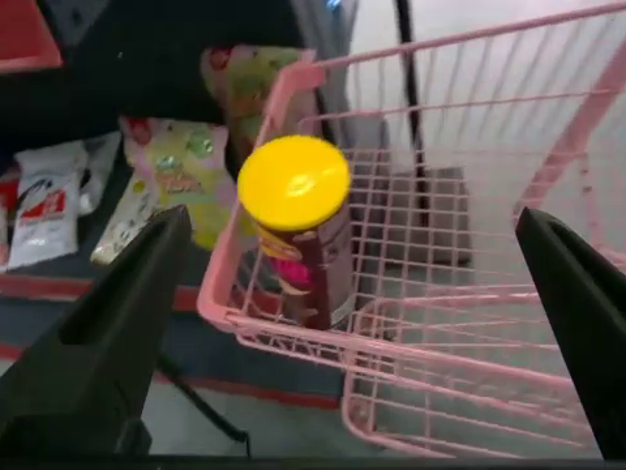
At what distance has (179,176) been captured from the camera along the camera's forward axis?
555mm

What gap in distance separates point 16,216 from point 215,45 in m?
0.49

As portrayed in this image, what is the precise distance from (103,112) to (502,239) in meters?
0.98

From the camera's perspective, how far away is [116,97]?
757 millimetres

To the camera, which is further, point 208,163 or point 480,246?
point 480,246

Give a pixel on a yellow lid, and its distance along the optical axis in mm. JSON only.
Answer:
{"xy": [294, 179], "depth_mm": 276}

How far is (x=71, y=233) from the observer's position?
2.399 feet

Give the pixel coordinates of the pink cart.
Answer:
[464,325]

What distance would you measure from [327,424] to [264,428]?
0.507 feet

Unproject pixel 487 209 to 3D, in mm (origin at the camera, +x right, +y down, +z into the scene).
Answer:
(489, -71, 1198)

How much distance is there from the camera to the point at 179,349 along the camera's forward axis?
104.7 cm

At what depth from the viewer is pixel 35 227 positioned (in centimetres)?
74.1

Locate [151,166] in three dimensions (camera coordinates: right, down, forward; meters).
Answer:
(-0.211, -0.090, 0.568)

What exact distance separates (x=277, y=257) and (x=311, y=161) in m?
0.08

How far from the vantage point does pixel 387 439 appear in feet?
2.74

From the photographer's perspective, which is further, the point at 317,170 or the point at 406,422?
the point at 406,422

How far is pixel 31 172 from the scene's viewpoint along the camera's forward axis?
2.561ft

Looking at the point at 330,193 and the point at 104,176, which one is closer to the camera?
the point at 330,193

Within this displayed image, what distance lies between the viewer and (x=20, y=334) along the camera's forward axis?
1.20 meters
